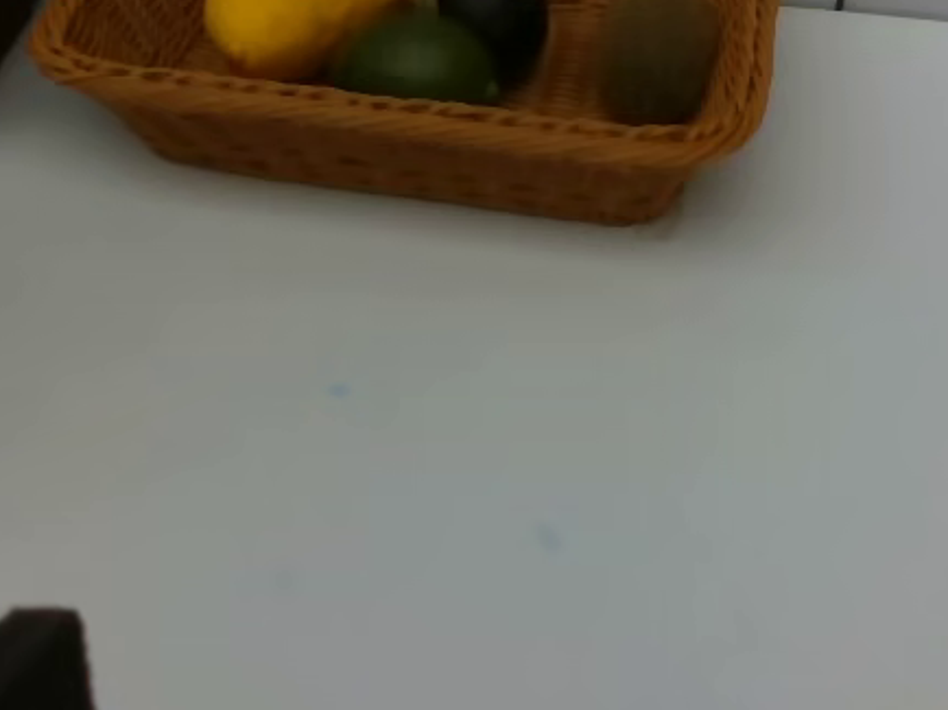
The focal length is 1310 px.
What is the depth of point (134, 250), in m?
0.542
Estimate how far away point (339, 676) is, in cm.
41.0
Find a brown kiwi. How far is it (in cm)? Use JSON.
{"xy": [662, 31], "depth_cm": 55.9}
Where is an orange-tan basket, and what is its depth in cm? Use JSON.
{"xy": [119, 36], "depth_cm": 57.9}
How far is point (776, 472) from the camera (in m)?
0.465
